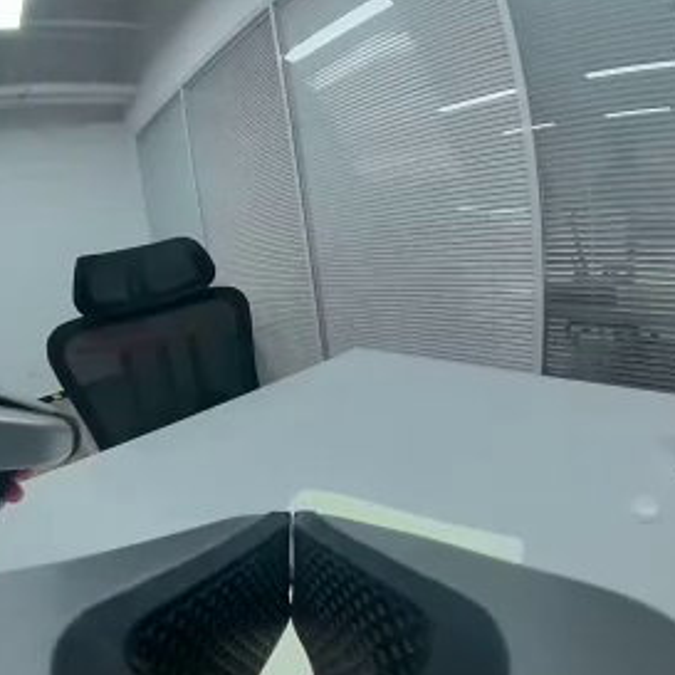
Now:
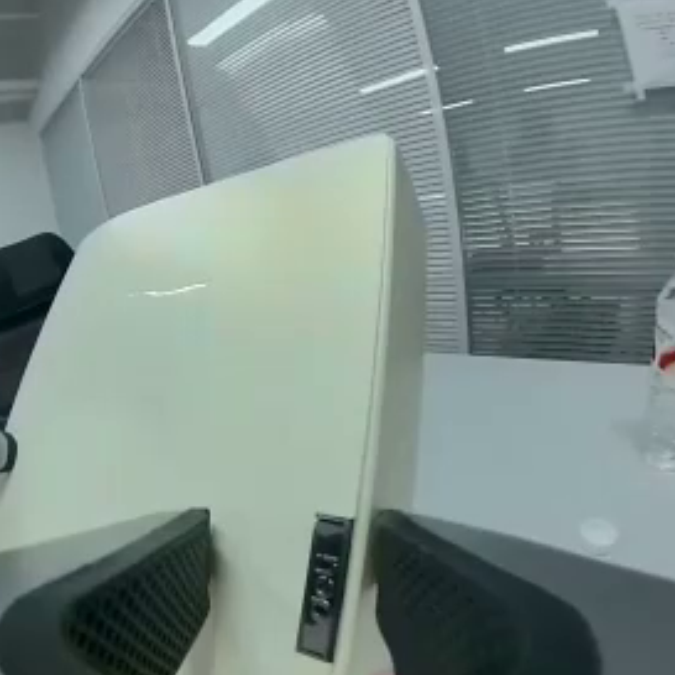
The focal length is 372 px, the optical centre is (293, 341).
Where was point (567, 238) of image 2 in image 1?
[640, 272]
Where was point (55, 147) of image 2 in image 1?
[150, 149]
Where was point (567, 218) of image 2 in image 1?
[641, 253]
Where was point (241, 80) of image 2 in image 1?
[336, 98]
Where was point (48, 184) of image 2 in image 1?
[141, 183]
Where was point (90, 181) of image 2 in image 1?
[185, 184]
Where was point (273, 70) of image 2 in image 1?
[374, 97]
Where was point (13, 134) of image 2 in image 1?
[109, 134]
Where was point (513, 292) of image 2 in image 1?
[584, 324]
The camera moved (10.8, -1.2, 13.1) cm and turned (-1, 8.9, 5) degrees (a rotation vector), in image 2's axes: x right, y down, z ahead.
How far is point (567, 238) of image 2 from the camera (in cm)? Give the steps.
In image 1: (640, 272)
Lens distortion: too large to triangulate
Estimated depth ≈ 85.4 cm
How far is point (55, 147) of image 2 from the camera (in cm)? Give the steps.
In image 1: (150, 149)
Lens distortion: too large to triangulate
Estimated depth ≈ 263.8 cm
